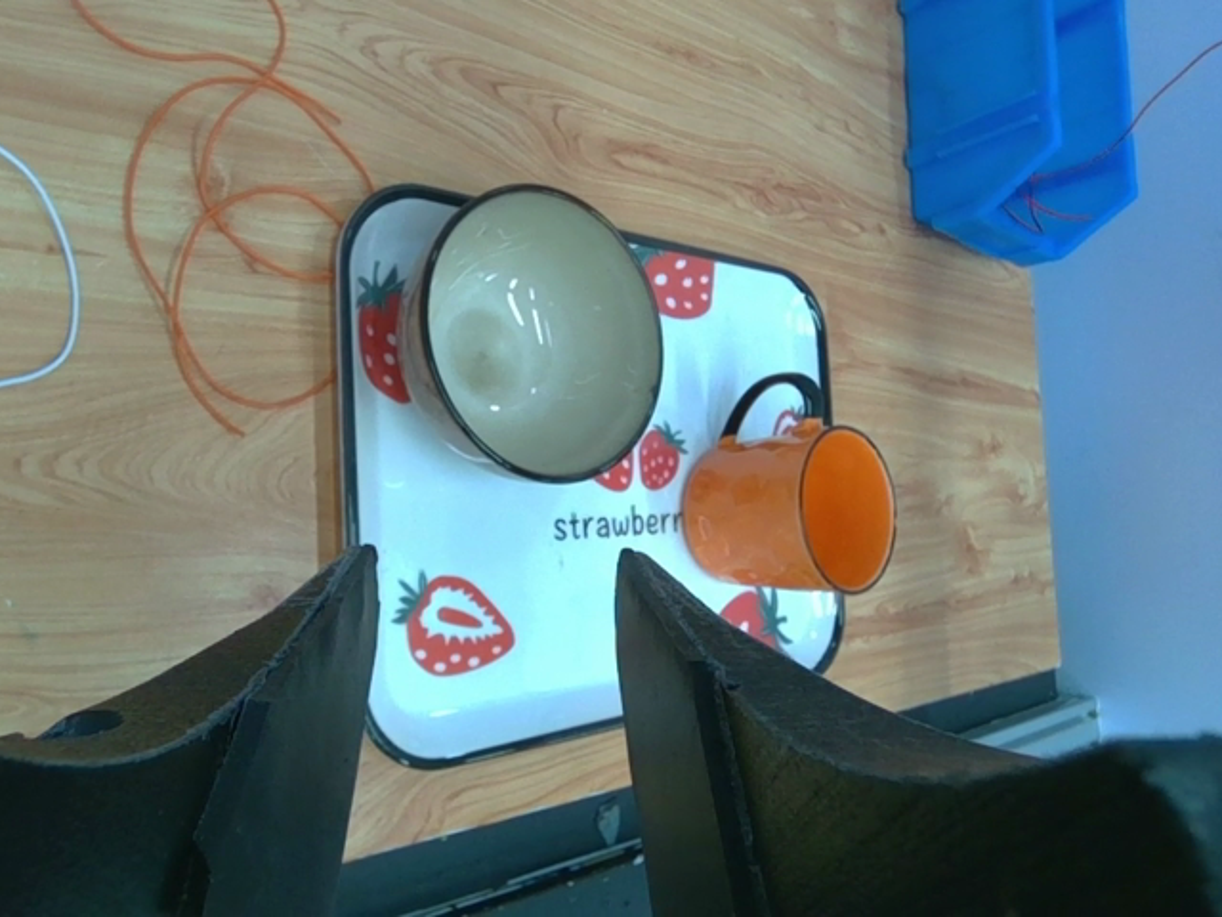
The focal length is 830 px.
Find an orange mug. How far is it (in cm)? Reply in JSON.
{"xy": [791, 495], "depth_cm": 41.8}
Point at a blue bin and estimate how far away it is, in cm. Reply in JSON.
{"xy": [1016, 62], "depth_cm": 60.4}
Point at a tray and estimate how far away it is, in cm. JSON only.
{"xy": [497, 545], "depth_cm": 41.0}
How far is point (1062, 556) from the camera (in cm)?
79.2
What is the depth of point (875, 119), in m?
0.66
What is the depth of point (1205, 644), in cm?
72.7
